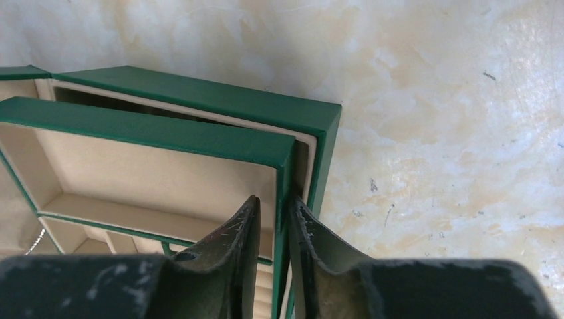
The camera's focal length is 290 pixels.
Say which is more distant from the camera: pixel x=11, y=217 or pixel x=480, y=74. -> pixel x=11, y=217
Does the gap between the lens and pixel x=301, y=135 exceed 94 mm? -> yes
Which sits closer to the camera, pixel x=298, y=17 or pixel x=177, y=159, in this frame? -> pixel x=177, y=159
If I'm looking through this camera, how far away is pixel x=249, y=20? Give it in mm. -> approx. 182 mm
